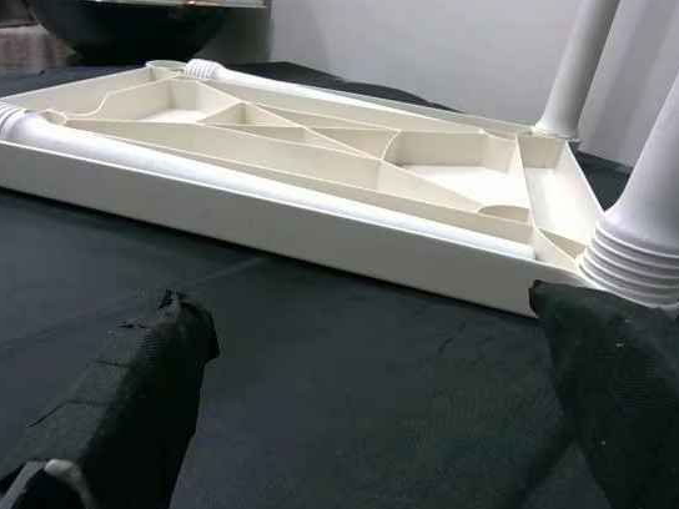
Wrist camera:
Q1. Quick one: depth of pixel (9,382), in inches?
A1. 8.5

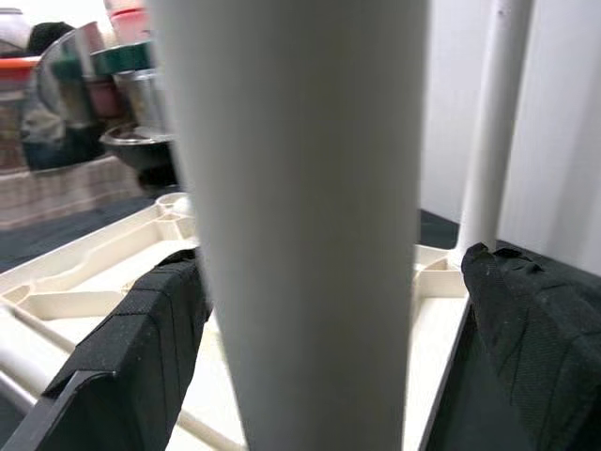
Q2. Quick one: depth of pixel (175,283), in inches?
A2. 3.2

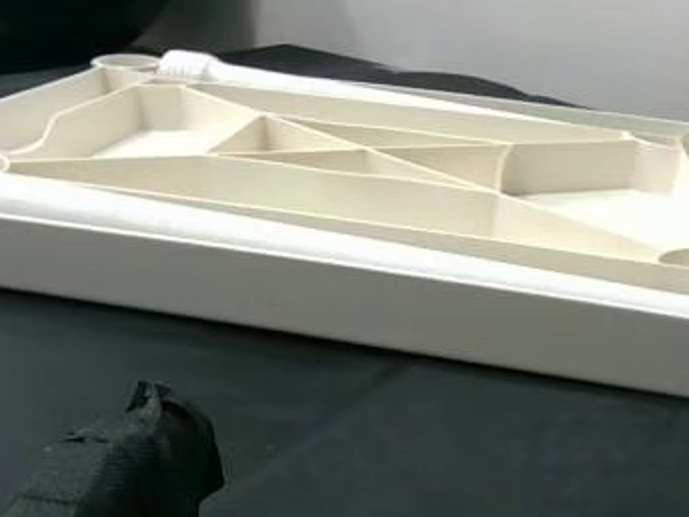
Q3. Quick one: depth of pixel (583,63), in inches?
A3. 31.9

